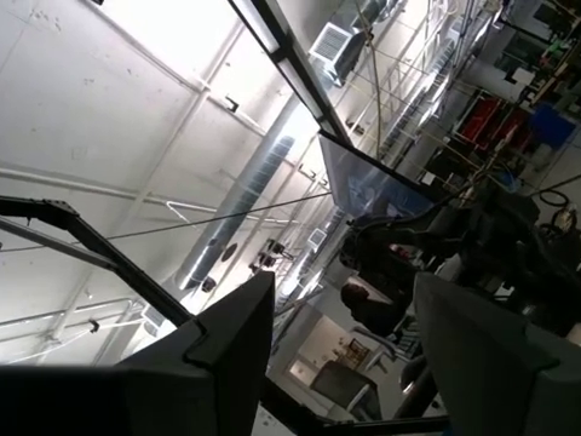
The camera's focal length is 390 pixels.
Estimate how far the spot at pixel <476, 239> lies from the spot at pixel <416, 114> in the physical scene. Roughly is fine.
Roughly 541 cm.

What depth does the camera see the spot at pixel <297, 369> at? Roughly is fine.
Somewhere near 524 cm.

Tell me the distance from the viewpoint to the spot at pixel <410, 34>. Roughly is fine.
I'd say 507 cm.

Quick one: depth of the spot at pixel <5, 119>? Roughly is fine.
Estimated at 224 cm.

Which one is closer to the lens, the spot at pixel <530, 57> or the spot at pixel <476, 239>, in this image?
Looks like the spot at pixel <476, 239>.

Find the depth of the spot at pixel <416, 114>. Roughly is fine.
Estimated at 551 cm.

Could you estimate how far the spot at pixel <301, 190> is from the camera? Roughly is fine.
The depth is 564 cm.

